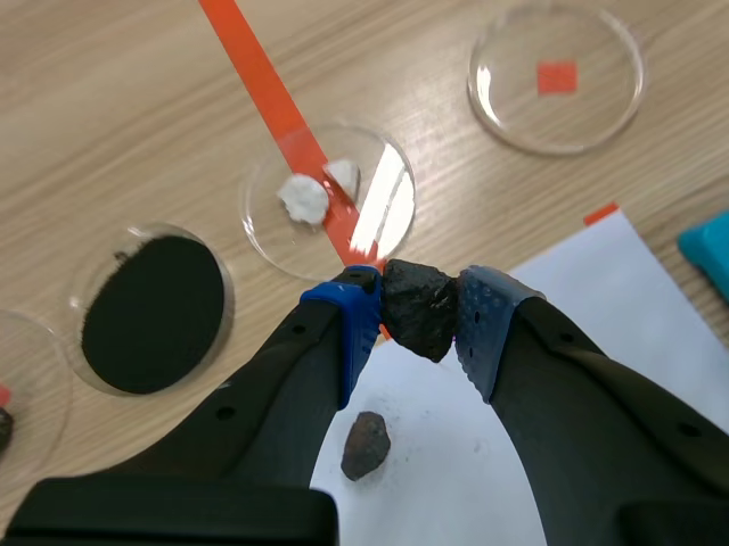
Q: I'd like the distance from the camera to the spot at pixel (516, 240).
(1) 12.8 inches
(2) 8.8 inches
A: 2
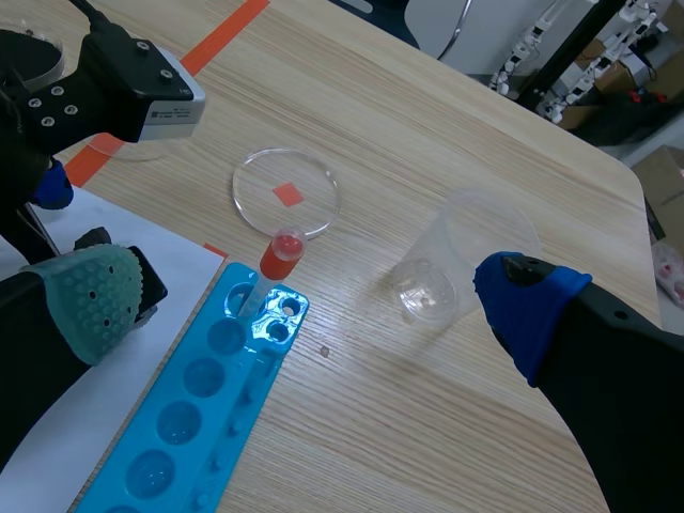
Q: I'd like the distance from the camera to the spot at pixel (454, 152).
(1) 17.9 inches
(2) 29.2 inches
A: 1
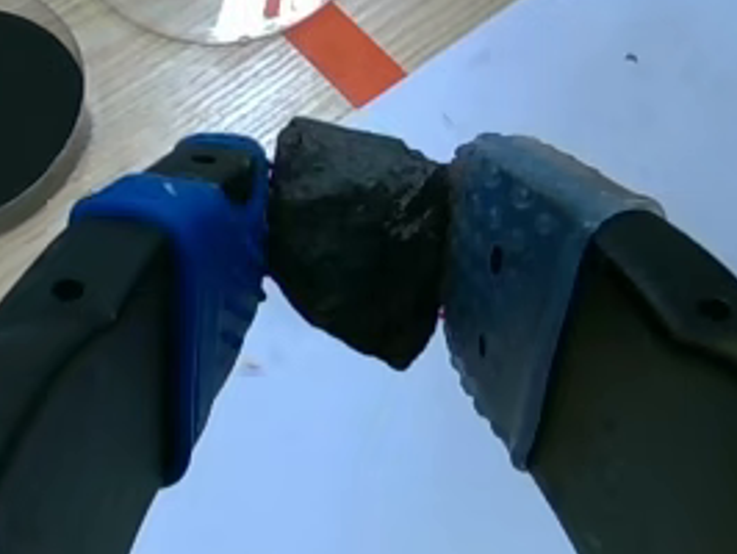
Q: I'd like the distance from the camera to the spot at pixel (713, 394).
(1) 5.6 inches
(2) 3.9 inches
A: 2
